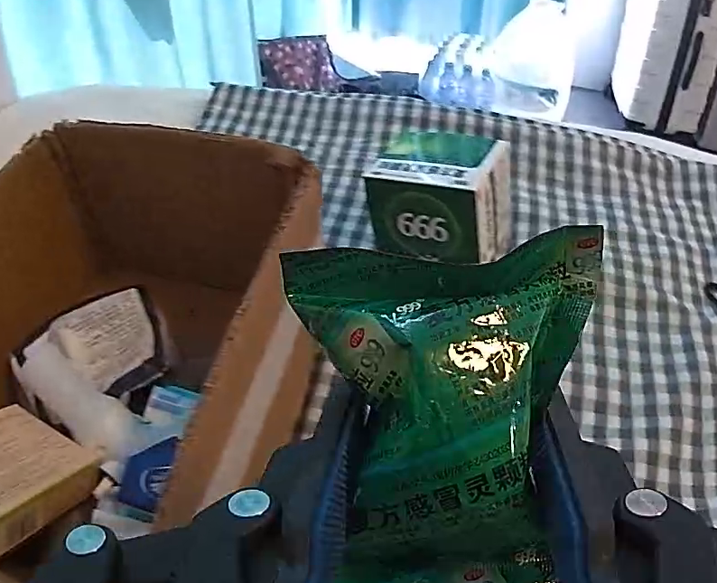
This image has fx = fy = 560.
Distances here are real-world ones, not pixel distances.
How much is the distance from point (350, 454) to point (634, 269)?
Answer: 399mm
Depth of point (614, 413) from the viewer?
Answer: 344mm
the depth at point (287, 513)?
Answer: 82mm
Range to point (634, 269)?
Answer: 419mm
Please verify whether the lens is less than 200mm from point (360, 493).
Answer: yes
